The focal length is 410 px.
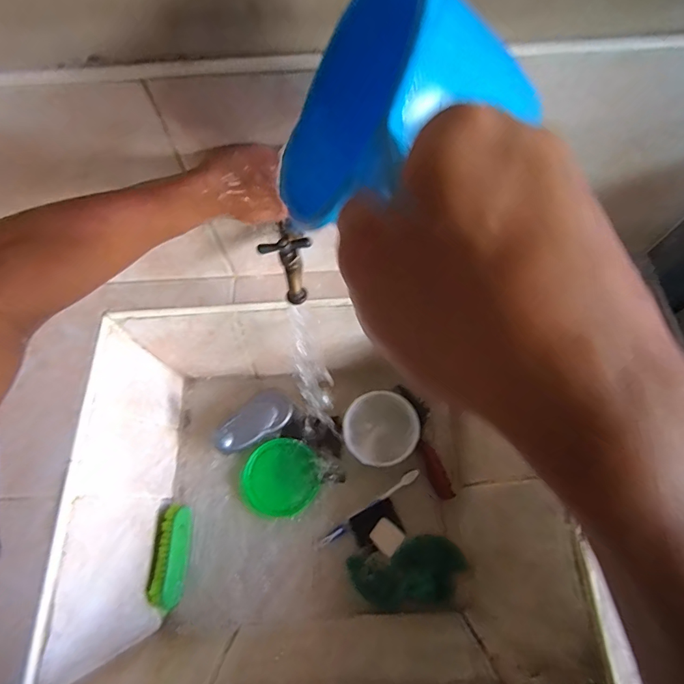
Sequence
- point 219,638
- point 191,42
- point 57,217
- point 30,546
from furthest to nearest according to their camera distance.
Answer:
1. point 219,638
2. point 30,546
3. point 191,42
4. point 57,217

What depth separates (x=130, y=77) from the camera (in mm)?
339

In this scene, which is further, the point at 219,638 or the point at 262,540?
the point at 262,540

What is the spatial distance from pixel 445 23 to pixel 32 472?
62.1 centimetres

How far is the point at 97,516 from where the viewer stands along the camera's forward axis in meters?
0.524

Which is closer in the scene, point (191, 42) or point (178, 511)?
point (191, 42)

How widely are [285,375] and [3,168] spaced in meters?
0.452

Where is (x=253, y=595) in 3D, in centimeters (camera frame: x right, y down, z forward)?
(-12.7, 36.2, 58.5)

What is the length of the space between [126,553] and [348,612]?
312 mm

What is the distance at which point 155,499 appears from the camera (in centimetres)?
61.1

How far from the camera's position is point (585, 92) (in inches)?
14.22

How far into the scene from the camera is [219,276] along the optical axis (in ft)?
1.982

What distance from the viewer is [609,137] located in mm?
410

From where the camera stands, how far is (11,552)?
0.468m

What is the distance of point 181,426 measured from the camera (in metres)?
0.691

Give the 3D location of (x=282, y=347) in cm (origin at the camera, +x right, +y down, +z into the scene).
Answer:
(-9.7, 0.9, 66.3)

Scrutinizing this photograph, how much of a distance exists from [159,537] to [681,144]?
80.1cm

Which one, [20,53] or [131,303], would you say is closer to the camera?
[20,53]

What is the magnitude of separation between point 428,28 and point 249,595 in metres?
0.667

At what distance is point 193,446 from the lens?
2.232 feet

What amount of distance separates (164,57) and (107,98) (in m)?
0.066

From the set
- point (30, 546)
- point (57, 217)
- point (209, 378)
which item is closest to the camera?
point (57, 217)

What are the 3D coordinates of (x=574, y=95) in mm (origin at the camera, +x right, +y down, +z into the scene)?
(206, -218, 363)
